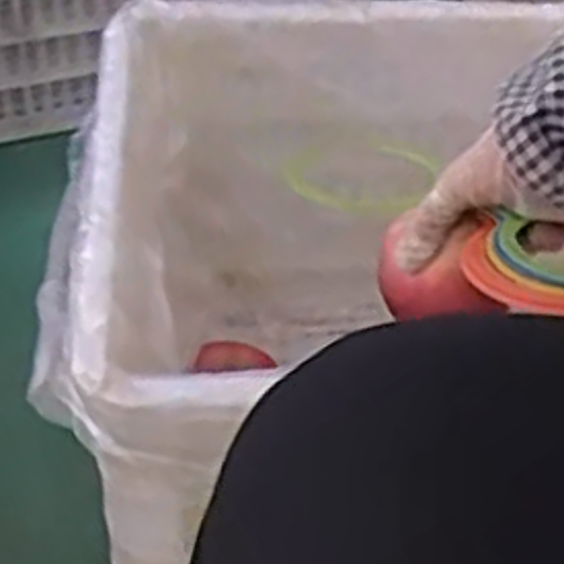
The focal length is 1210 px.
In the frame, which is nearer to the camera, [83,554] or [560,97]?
[560,97]

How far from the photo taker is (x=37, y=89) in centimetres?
111.7

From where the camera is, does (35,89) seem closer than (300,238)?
No

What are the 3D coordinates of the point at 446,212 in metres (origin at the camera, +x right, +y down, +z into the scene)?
(0.089, -0.038, 0.651)

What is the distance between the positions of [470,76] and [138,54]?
235 millimetres

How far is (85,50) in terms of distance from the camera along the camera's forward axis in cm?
111.8

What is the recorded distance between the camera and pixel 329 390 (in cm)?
36.0

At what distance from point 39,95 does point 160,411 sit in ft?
2.121

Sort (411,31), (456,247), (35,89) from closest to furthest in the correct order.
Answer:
(456,247), (411,31), (35,89)

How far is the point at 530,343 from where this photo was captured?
0.359 meters

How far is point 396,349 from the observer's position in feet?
1.178

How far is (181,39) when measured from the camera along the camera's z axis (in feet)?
2.513

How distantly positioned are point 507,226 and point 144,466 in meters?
0.224

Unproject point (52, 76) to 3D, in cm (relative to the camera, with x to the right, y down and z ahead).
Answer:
(-21.2, -19.0, 111.5)

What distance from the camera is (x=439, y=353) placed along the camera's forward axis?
0.358 metres

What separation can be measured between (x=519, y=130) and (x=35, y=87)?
2.103 feet

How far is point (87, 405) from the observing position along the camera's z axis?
0.548 meters

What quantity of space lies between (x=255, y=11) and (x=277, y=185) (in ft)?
0.464

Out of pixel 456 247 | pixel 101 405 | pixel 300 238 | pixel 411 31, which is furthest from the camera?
pixel 300 238

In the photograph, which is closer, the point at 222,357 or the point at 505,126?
the point at 505,126

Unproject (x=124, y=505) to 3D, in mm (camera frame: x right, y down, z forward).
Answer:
(-77, 109, 602)

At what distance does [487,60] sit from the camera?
0.825m

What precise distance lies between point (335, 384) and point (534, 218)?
31.0cm
